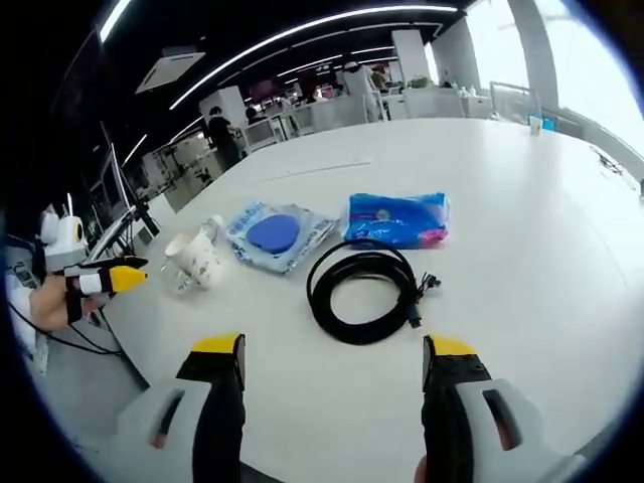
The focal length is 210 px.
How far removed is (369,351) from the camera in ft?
0.53

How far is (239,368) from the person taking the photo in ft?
0.27

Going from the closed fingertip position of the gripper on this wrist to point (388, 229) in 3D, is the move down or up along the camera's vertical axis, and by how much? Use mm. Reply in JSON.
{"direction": "up", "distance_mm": 74}

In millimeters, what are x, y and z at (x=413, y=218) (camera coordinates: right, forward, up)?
(106, 262, 34)

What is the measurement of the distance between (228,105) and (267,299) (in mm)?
5277

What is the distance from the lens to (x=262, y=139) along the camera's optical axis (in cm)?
259.7

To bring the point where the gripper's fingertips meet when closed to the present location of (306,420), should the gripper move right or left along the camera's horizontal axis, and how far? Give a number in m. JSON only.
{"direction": "left", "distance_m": 0.032}

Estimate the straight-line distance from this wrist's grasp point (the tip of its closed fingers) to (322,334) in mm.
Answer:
69

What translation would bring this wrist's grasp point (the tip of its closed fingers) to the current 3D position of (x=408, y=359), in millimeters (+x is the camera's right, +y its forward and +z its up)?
(51, 20, -39)

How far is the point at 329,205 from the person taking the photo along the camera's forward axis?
0.37 metres

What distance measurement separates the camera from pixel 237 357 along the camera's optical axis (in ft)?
0.27

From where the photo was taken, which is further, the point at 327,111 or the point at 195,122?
the point at 195,122

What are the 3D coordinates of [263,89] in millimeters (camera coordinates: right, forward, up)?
(-1187, 2786, 2690)

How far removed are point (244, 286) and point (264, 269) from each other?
0.123 ft

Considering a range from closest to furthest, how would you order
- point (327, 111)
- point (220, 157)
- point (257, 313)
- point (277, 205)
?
point (257, 313)
point (277, 205)
point (327, 111)
point (220, 157)

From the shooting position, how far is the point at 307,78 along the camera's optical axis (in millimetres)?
2541

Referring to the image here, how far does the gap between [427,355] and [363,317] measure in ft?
0.35

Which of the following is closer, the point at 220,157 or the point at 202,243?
the point at 202,243

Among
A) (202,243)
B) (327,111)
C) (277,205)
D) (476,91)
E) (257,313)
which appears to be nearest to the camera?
(257,313)

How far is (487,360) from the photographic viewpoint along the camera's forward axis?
0.12 m

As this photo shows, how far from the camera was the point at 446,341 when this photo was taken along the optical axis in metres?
0.09

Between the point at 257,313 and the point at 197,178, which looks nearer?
the point at 257,313

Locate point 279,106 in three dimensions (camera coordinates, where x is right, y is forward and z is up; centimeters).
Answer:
(-91.6, 302.8, 241.1)

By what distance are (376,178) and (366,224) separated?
17.3 centimetres

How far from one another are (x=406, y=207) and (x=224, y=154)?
3827 millimetres

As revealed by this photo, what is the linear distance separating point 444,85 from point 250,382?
3.70m

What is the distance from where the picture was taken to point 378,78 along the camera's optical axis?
125.22 inches
